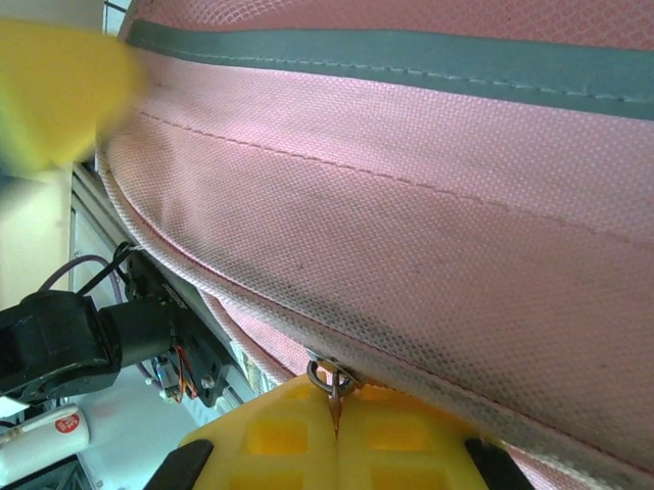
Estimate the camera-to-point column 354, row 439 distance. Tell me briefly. Approximately 0.063 metres.
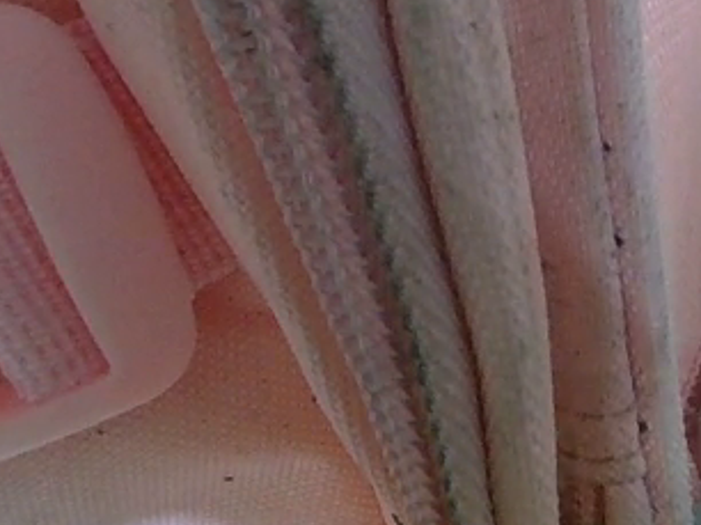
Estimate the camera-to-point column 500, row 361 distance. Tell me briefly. Approximately 0.071 metres.
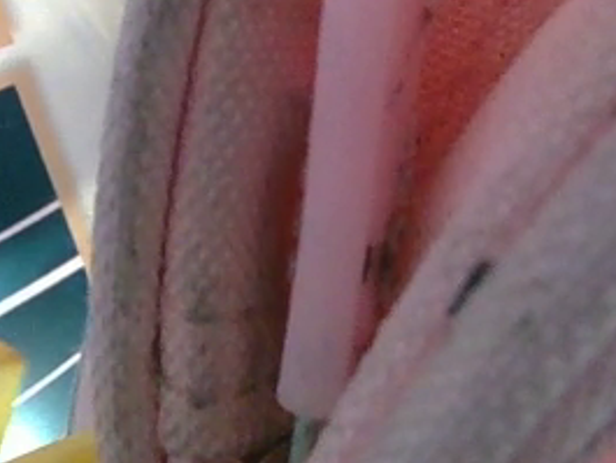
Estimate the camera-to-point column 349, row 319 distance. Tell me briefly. Approximately 0.063 metres.
